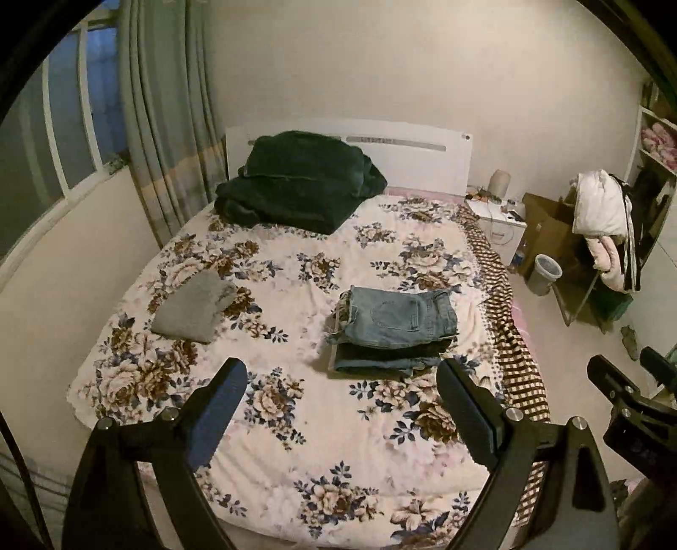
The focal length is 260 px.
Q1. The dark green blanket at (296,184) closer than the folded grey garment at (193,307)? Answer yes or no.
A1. No.

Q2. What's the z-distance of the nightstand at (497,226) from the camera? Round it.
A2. Around 5 ft.

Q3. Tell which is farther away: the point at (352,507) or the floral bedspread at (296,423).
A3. The floral bedspread at (296,423).

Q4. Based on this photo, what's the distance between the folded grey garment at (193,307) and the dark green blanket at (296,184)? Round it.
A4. Around 3 ft.

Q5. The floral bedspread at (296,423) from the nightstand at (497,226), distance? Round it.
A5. Around 5 ft.

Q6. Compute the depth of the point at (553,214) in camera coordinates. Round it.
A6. Around 5 ft.

